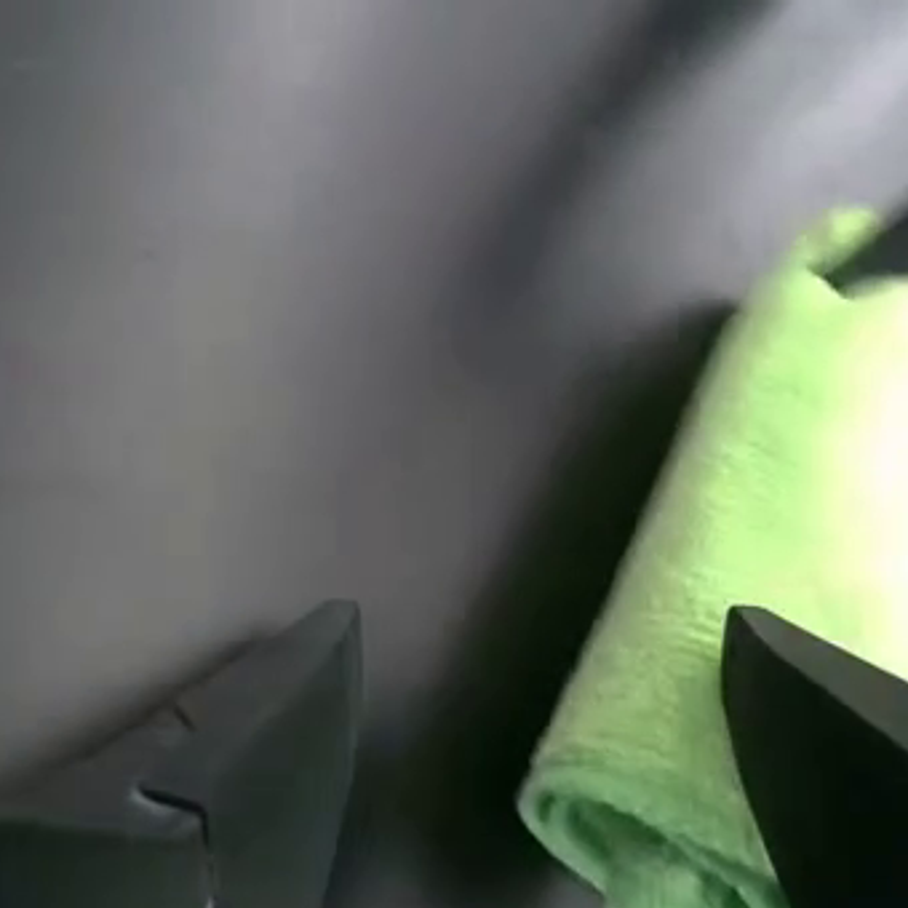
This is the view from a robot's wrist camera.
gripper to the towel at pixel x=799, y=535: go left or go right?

Easy: right.

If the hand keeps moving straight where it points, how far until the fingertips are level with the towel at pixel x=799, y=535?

Still 0.9 inches.

